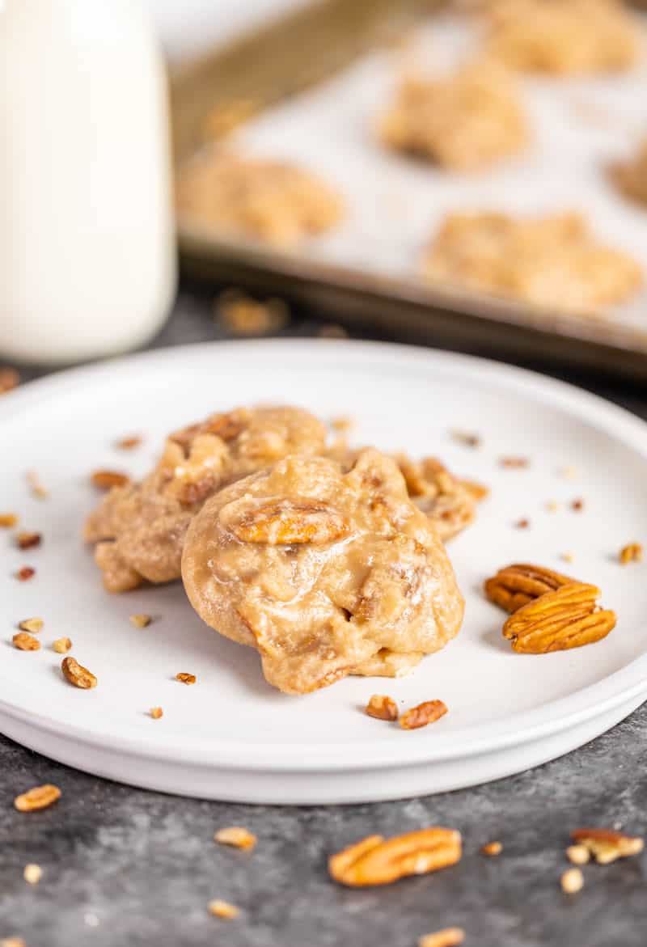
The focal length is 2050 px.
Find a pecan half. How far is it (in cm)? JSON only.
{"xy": [395, 857], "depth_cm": 42.7}
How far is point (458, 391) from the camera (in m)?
0.554
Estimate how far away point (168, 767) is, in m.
0.440
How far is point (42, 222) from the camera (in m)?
0.585
